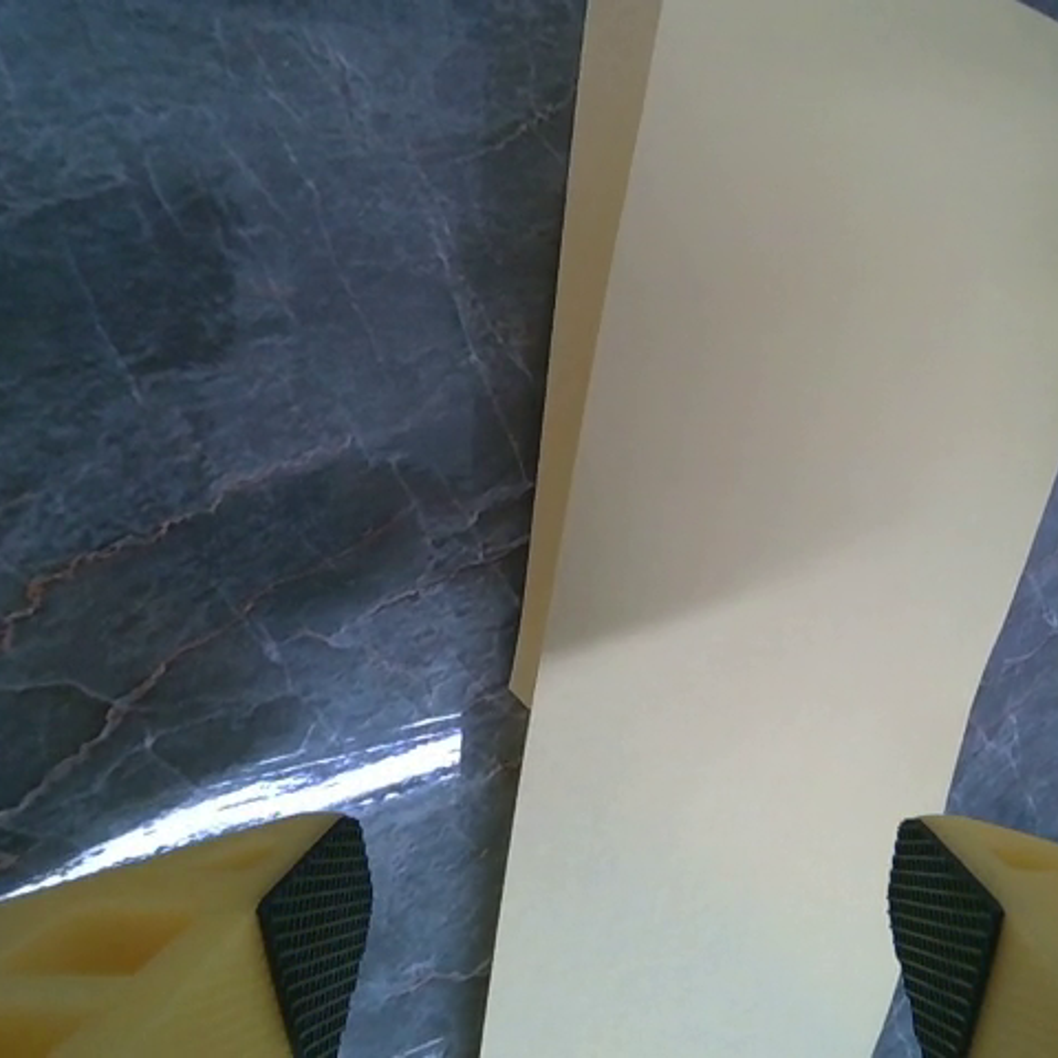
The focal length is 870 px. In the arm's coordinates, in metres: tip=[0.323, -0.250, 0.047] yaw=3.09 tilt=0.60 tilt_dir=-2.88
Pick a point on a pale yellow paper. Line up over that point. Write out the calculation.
Pale yellow paper: at (871, 258)
Going straight down, the gripper lands at: (498, 725)
Error right in the image: about 0.064 m
Error up in the image: about 0.062 m
Image right, in the arm's axes = (cos(yaw), sin(yaw)) = (cos(3.09), sin(3.09)) = (-0.999, 0.052)
Image up, in the arm's axes = (-sin(yaw), cos(yaw)) = (-0.052, -0.999)
Move = error right * image right + error up * image up = 0.064 * (-0.999, 0.052) + 0.062 * (-0.052, -0.999) = (-0.067, -0.059) m
Goal = tip + move = (0.323, -0.250) + (-0.067, -0.059) = (0.256, -0.309) m
Length of the move = sqrt((-0.067)^2 + (-0.059)^2) = 0.089 m
Lined up before the move (within 0.02 m)? 0.089 >= 0.02, so no
